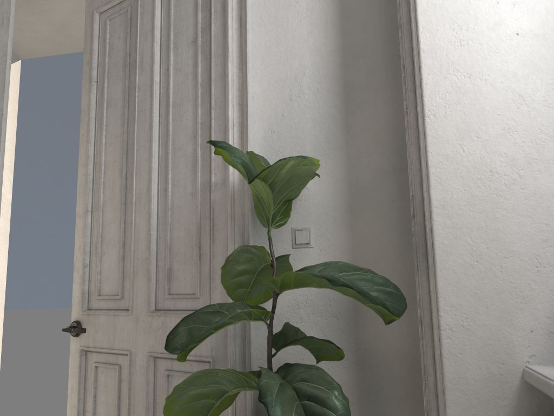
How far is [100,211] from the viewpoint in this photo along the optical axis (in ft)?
7.84

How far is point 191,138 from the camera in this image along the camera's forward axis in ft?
6.87

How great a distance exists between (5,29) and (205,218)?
1355 mm

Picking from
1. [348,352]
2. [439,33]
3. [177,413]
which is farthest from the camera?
[348,352]

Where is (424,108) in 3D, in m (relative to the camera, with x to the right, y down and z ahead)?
(0.44, -0.31, 1.42)

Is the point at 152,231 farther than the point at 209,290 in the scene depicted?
Yes

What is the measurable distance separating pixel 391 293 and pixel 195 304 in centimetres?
93

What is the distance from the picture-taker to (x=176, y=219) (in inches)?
82.1

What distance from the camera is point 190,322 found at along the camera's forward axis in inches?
52.5

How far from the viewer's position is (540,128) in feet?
4.42

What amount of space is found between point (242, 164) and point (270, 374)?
542 mm

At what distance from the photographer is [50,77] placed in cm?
3796

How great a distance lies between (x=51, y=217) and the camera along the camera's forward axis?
4108cm

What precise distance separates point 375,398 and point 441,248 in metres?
0.64

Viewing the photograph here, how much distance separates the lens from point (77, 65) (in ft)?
125

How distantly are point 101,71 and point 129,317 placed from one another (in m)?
1.31

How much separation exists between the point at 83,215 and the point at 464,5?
196 cm

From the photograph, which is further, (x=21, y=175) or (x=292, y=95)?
(x=21, y=175)

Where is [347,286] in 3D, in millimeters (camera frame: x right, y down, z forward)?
(173, 184, 1185)

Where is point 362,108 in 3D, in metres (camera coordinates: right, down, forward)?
(0.33, -0.40, 1.83)

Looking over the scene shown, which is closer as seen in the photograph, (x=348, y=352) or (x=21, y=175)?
(x=348, y=352)

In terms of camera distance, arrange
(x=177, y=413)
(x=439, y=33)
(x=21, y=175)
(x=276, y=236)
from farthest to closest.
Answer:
1. (x=21, y=175)
2. (x=276, y=236)
3. (x=177, y=413)
4. (x=439, y=33)

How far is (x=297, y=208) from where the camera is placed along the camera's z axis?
183cm
